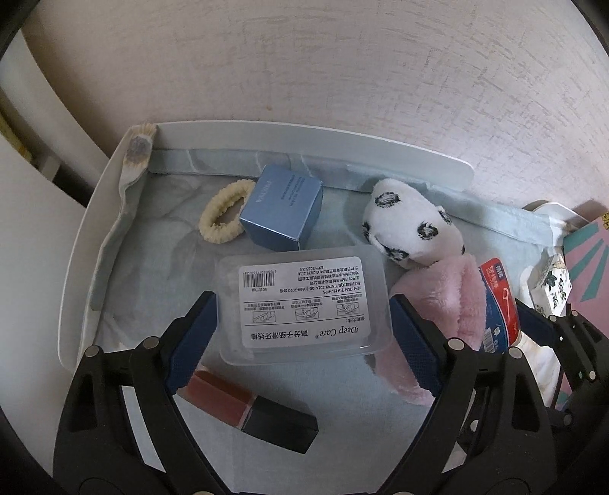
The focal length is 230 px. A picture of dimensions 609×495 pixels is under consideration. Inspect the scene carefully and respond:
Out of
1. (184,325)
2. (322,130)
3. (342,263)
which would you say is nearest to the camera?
(184,325)

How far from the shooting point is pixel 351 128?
0.15 metres

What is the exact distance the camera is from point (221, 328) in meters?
0.10

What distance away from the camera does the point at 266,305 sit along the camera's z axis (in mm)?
103

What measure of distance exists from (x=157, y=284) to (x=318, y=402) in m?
0.15

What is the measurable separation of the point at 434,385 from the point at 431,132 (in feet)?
0.52

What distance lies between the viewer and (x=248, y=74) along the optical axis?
11.8cm

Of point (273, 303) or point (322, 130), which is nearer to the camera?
point (273, 303)

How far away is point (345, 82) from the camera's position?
11.8 centimetres

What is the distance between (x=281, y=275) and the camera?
0.11 meters

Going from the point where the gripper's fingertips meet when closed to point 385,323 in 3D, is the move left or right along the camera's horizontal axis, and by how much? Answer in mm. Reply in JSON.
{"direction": "right", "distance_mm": 39}

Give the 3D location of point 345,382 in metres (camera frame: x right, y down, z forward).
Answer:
(0.030, 0.096, 0.143)

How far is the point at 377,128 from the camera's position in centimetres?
14.6

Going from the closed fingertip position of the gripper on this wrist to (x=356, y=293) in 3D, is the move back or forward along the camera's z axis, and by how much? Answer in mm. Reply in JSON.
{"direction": "back", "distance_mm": 26}

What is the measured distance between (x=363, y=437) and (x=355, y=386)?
0.150 ft

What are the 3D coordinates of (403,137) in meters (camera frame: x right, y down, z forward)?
(0.075, -0.081, 0.147)

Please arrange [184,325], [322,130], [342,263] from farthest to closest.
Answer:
[322,130], [342,263], [184,325]

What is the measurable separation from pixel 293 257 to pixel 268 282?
0.02m

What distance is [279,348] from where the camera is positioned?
0.10 m

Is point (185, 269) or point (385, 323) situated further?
point (185, 269)

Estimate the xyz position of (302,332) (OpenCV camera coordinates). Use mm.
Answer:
(0, 38, 99)

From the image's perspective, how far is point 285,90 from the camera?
0.425 feet

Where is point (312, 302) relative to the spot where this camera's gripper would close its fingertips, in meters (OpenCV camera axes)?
(0.005, -0.010, -0.027)

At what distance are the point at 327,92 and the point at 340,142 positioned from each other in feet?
0.14

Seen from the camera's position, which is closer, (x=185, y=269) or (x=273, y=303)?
(x=273, y=303)

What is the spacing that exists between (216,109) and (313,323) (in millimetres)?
160

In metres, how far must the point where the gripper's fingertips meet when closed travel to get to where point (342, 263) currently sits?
0.04
